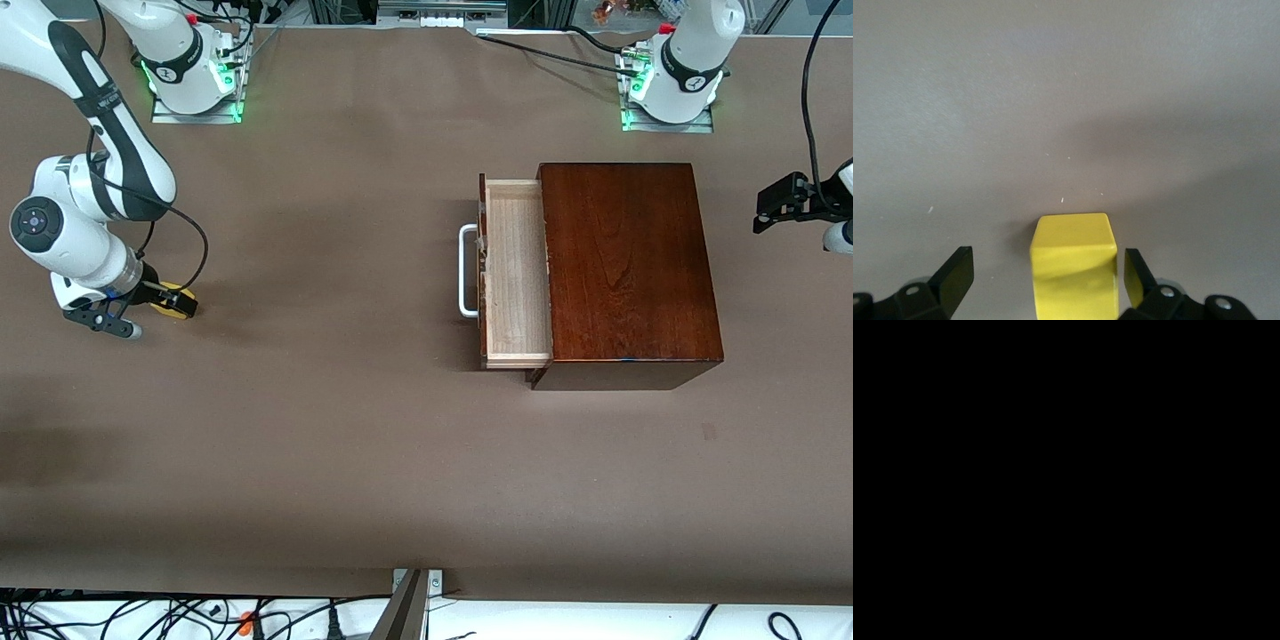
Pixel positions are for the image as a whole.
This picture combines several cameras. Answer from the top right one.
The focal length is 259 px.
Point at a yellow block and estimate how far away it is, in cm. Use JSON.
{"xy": [1073, 266], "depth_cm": 14.4}
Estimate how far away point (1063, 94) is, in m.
0.175
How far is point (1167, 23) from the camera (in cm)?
16.6
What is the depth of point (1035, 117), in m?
0.179
